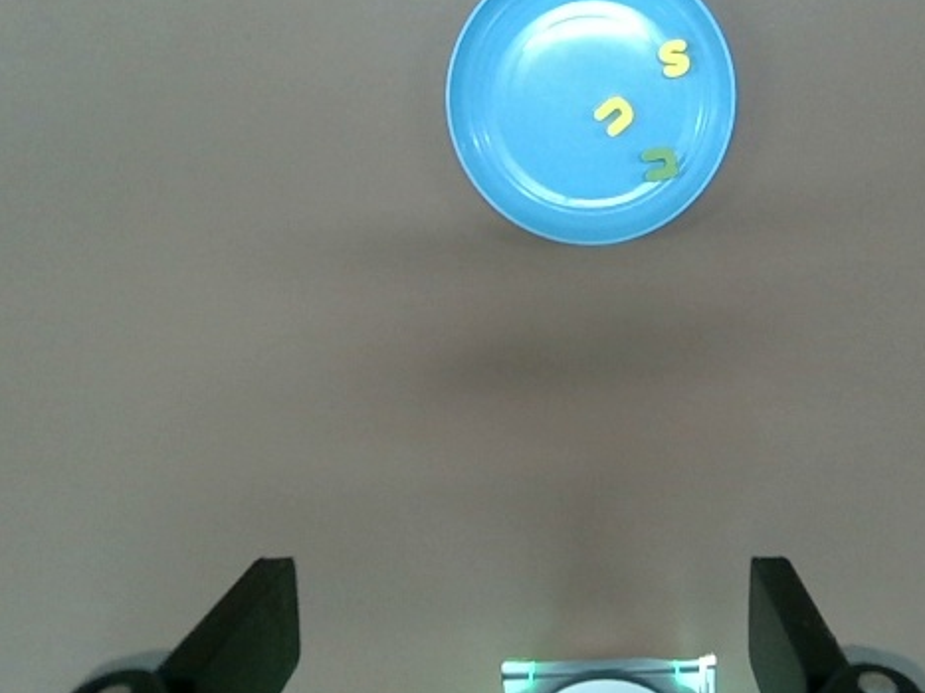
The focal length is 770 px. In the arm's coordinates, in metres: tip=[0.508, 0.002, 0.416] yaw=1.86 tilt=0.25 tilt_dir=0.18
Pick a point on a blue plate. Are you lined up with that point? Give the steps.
Blue plate: pixel (593, 76)
Where the gripper would land: (573, 183)
Error right in the image ≈ 0.016 m
Error up in the image ≈ 0.075 m
Image right, in the arm's axes = (cos(yaw), sin(yaw)) = (cos(1.86), sin(1.86)) = (-0.285, 0.958)
Image up, in the arm's axes = (-sin(yaw), cos(yaw)) = (-0.958, -0.285)
Move = error right × image right + error up × image up = 0.016 × (-0.285, 0.958) + 0.075 × (-0.958, -0.285) = (-0.076, -0.006) m
Target = tip + move = (0.508, 0.002) + (-0.076, -0.006) = (0.432, -0.004) m
Distance to move = √((-0.076)² + (-0.006)²) = 0.076 m
Lined up (within 0.02 m)? 0.076 ≥ 0.02, so no
